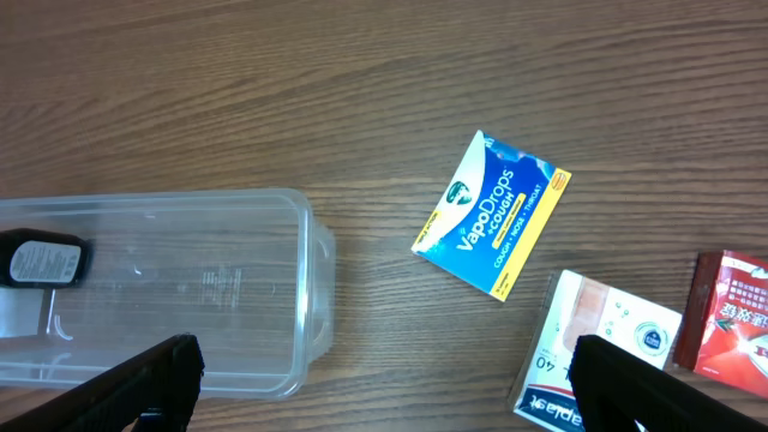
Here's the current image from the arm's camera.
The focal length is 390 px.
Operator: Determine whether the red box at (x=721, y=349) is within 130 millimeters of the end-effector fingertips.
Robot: no
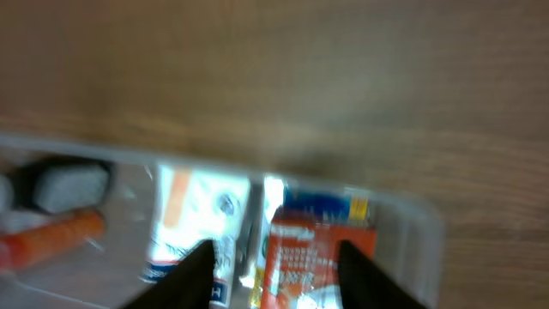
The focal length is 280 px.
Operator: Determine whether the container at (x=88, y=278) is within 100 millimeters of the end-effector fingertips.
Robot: no
